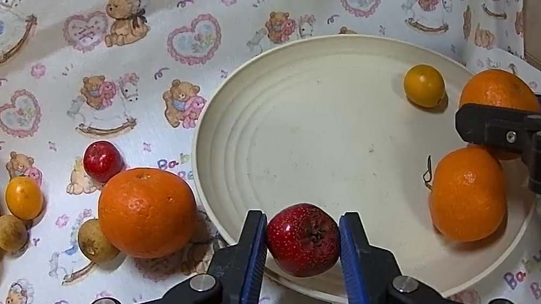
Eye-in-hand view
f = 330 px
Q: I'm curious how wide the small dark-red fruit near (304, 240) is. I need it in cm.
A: My estimate is 2.5 centimetres.
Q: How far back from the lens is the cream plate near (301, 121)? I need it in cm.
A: Approximately 21.0 centimetres.
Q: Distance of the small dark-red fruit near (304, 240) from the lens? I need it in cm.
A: That's 10.4 centimetres.
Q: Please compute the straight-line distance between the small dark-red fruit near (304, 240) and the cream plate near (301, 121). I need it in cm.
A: I get 11.5 centimetres.
